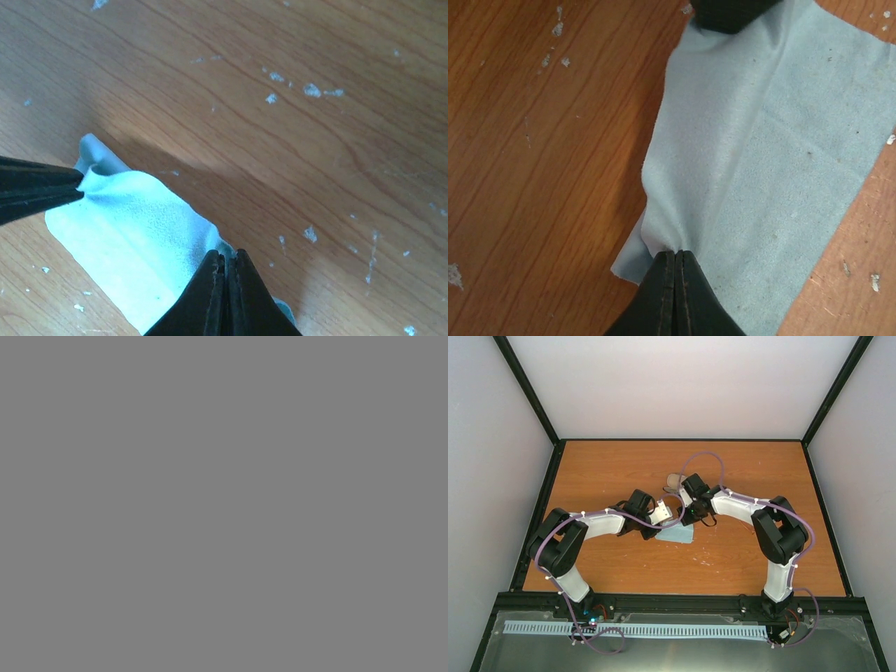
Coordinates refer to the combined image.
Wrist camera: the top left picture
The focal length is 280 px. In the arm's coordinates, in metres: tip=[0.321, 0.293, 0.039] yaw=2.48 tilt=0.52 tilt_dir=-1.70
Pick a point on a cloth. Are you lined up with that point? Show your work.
Cloth: pixel (133, 231)
Where the gripper would land: (246, 236)
Offset right in the image ≈ -0.055 m
Offset up in the image ≈ 0.000 m
Image right, in the arm's axes = (cos(yaw), sin(yaw)) = (cos(2.48), sin(2.48)) = (-0.789, 0.614)
Image up, in the arm's axes = (-sin(yaw), cos(yaw)) = (-0.614, -0.789)
Move = offset right × image right + offset up × image up = -0.055 × (-0.789, 0.614) + 0.000 × (-0.614, -0.789) = (0.043, -0.034) m
New position = tip + move = (0.321, 0.293) + (0.043, -0.034) = (0.364, 0.259) m
Length of the move = √(0.043² + (-0.034)²) = 0.055 m
Lined up (within 0.02 m)? 0.055 ≥ 0.02, so no
